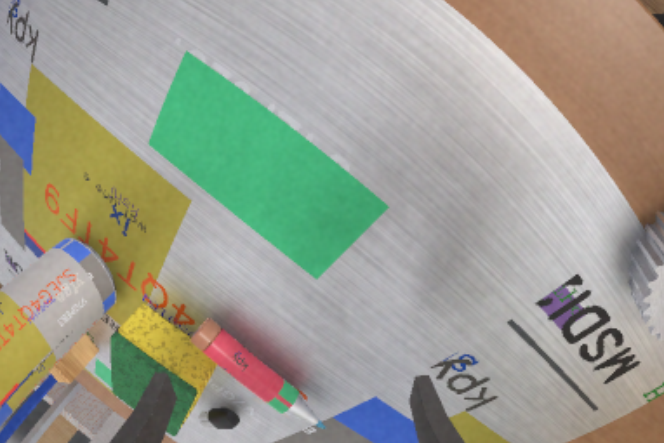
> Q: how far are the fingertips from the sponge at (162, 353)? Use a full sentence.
The sponge at (162, 353) lies roughly 9.6cm from the fingertips.
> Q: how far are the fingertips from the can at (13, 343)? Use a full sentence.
The can at (13, 343) lies roughly 13.7cm from the fingertips.
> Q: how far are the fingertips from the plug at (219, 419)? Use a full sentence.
The plug at (219, 419) lies roughly 13.4cm from the fingertips.
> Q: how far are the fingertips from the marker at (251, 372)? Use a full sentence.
The marker at (251, 372) lies roughly 6.0cm from the fingertips.
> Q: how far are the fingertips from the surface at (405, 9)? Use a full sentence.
The surface at (405, 9) lies roughly 12.7cm from the fingertips.
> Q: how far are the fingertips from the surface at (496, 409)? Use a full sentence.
The surface at (496, 409) lies roughly 10.5cm from the fingertips.
